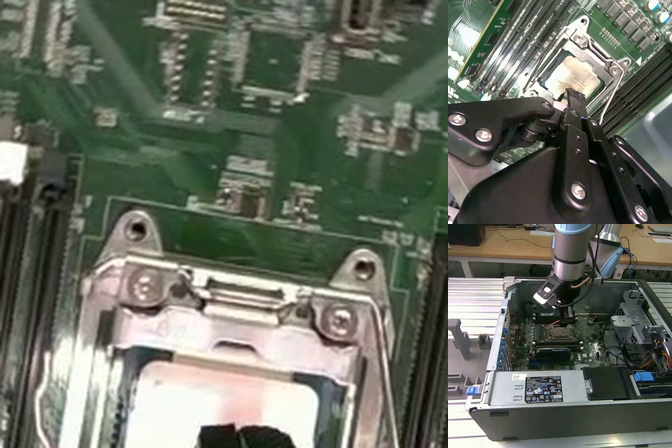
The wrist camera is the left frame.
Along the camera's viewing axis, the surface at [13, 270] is 19.4 cm out.
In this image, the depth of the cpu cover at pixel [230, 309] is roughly 19.3 cm.
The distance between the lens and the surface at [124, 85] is 19.3 cm.
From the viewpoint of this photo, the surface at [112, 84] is 19.3 cm away.
